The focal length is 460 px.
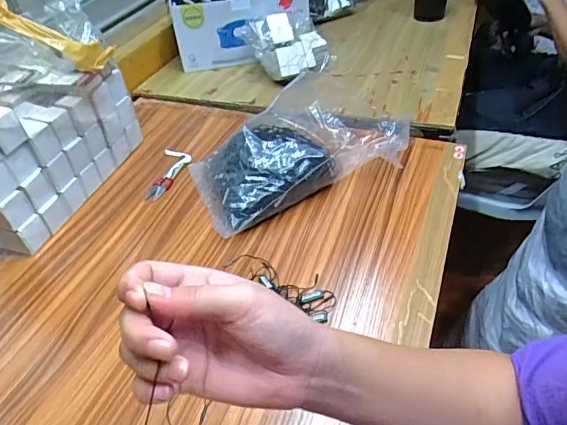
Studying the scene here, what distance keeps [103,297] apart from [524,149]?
1045 mm

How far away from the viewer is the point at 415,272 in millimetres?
538

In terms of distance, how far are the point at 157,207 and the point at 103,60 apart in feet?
0.683

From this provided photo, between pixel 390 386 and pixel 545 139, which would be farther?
pixel 545 139

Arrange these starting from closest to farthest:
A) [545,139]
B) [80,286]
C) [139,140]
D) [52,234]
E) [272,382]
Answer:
[272,382] → [80,286] → [52,234] → [139,140] → [545,139]

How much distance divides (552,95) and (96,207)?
104.8 centimetres

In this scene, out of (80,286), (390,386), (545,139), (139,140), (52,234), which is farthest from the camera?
(545,139)

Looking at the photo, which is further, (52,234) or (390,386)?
(52,234)

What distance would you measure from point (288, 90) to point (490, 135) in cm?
74.9

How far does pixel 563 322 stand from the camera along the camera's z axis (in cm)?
78.5

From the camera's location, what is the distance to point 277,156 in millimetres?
610

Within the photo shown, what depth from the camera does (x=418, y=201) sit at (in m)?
0.631

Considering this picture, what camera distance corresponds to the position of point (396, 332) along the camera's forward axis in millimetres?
479

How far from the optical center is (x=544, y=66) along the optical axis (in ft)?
3.852

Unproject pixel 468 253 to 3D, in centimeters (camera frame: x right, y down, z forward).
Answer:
(61.6, 13.7, 152.8)

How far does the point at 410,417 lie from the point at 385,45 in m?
0.882

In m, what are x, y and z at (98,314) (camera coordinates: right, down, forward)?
(-0.215, 0.118, 0.533)

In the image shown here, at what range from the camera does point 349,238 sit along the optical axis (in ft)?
1.932

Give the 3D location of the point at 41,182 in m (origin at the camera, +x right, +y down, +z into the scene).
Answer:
(-0.316, -0.039, 0.600)

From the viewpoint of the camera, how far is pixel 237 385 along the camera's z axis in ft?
0.846

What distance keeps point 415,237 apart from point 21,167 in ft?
1.638

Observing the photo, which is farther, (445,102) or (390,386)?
(445,102)

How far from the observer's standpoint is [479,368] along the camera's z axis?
1.134 ft
